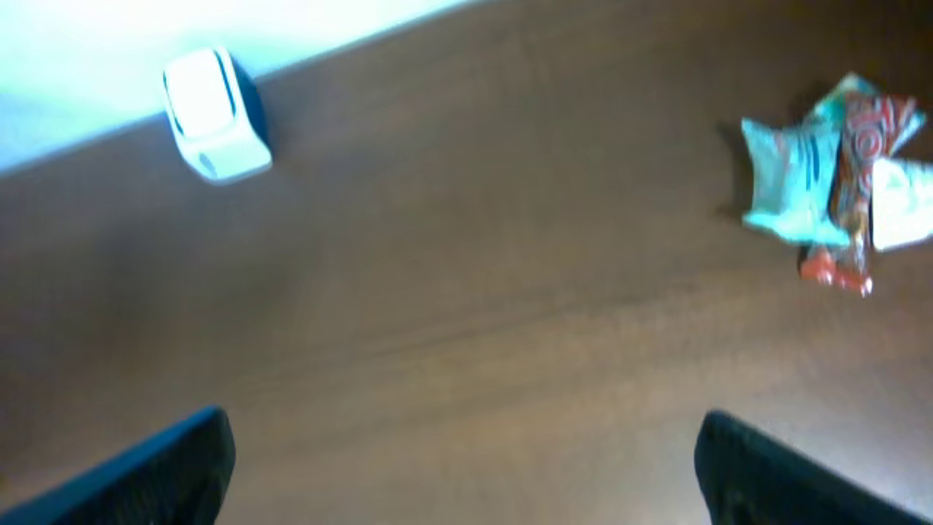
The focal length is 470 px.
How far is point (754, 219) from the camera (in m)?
0.418
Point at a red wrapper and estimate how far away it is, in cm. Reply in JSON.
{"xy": [834, 267], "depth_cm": 41.6}
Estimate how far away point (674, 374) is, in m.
0.418
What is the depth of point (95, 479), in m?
0.065
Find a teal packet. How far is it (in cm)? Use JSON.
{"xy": [795, 153], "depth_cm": 41.3}
